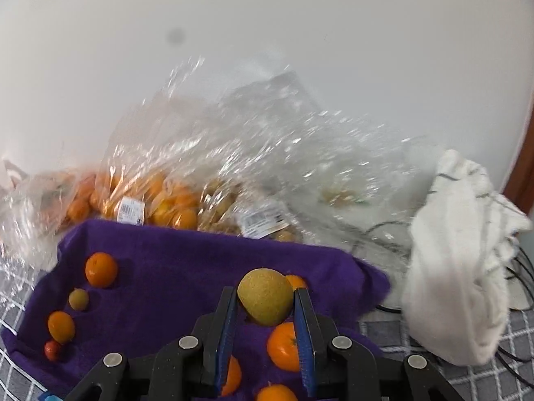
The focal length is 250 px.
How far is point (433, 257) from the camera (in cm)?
19.8
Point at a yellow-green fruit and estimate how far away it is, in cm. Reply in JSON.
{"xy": [265, 297], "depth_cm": 10.7}
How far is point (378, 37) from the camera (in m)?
0.218
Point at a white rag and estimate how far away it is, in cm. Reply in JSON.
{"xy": [460, 255], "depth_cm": 17.1}
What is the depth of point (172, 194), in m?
0.318
